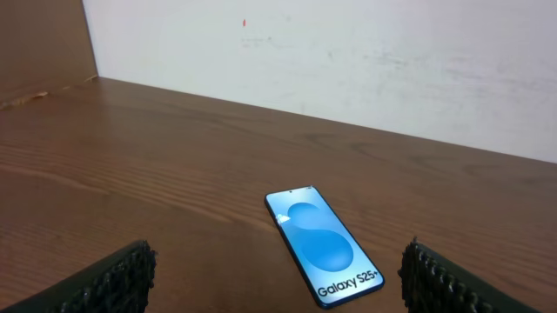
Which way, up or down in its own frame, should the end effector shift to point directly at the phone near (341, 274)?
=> You'd move down.
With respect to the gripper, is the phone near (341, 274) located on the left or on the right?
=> Measured against the claw, the phone lies right.
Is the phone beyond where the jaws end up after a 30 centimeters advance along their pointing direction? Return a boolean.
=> false
